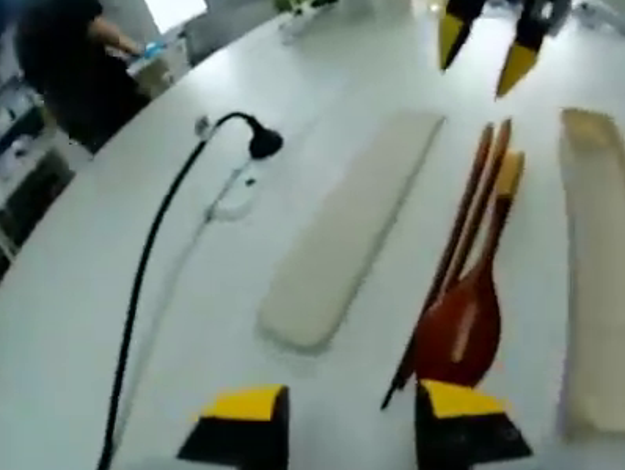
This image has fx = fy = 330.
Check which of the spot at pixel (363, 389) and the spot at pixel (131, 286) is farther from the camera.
The spot at pixel (131, 286)
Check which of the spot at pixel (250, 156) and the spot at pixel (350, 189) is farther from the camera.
The spot at pixel (250, 156)
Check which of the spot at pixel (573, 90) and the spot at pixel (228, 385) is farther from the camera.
The spot at pixel (573, 90)
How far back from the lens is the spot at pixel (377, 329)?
165 mm
